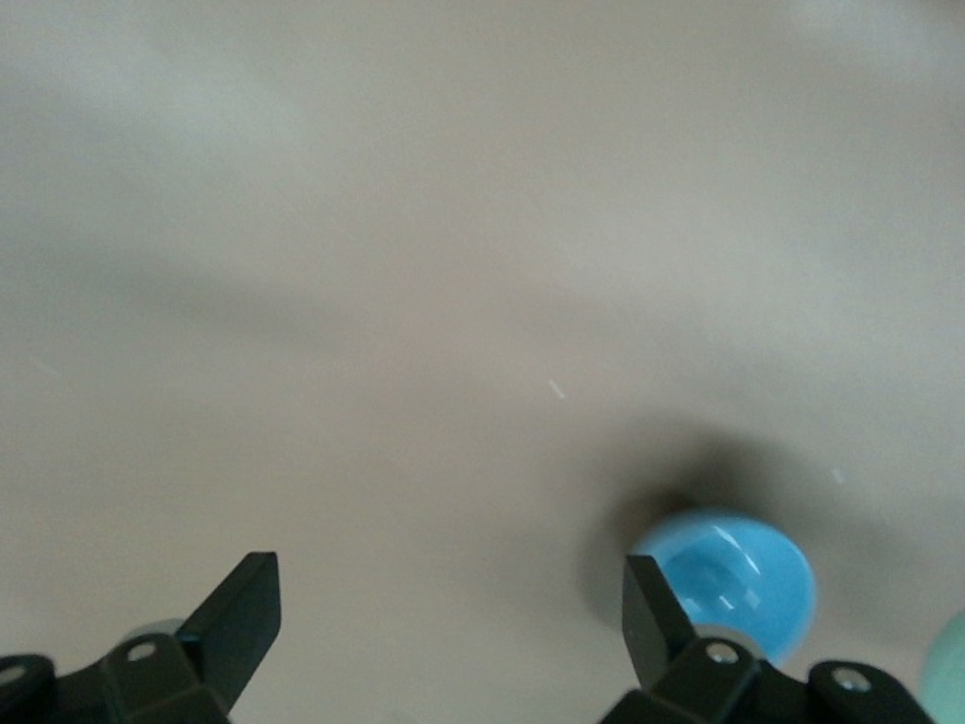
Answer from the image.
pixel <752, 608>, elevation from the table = 5 centimeters
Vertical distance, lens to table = 39 centimeters
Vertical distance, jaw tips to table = 24 centimeters
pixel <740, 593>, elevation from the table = 4 centimeters
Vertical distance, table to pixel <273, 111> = 0 centimeters
